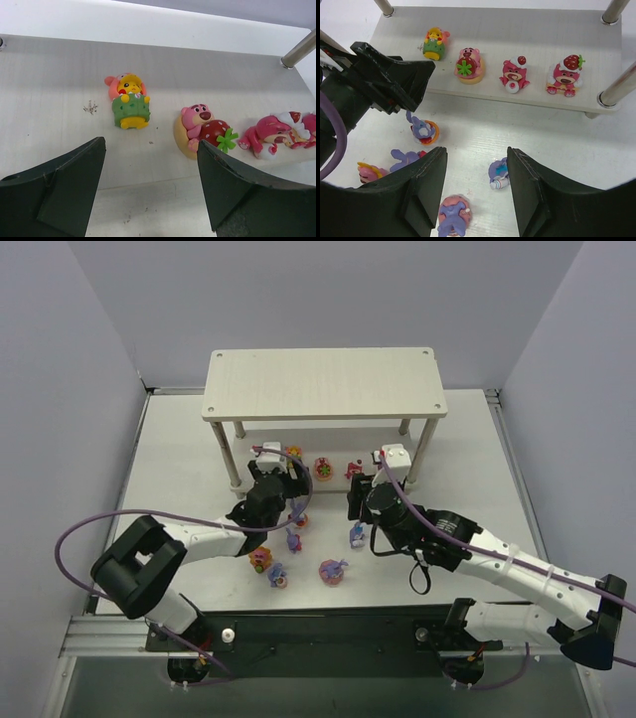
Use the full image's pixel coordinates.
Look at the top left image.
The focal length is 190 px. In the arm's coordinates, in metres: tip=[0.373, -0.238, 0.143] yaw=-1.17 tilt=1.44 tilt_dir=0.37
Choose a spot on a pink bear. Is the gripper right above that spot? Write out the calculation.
Pink bear: at (269, 138)
Where the gripper would land: (136, 166)
Offset right in the image: about 0.140 m
Offset up in the image: about 0.033 m
Image right, in the arm's axes = (cos(yaw), sin(yaw)) = (cos(-1.17), sin(-1.17)) = (0.390, -0.921)
Image up, in the arm's axes = (-sin(yaw), cos(yaw)) = (0.921, 0.390)
Move = offset right * image right + offset up * image up = 0.140 * (0.390, -0.921) + 0.033 * (0.921, 0.390) = (0.085, -0.116) m
Goal = tip + move = (0.373, -0.238) + (0.085, -0.116) = (0.458, -0.354) m
Distance to move = sqrt(0.085^2 + (-0.116)^2) = 0.144 m
Lined up (within 0.02 m)? 0.144 >= 0.02, so no
